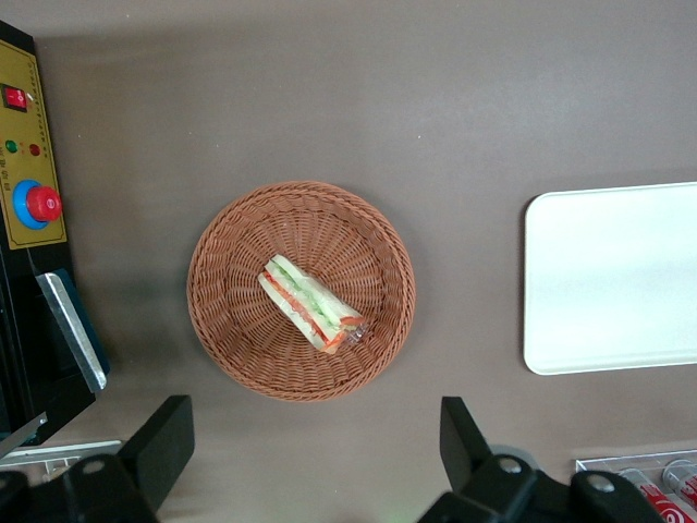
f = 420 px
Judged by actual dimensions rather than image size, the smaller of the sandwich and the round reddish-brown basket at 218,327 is the sandwich.
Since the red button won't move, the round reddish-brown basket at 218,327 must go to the left in the image to meet it.
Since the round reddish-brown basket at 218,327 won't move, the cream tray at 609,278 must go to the left in the image to meet it.
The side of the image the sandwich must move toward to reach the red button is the left.
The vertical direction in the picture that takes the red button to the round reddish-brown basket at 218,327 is down.
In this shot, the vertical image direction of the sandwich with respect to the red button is down.
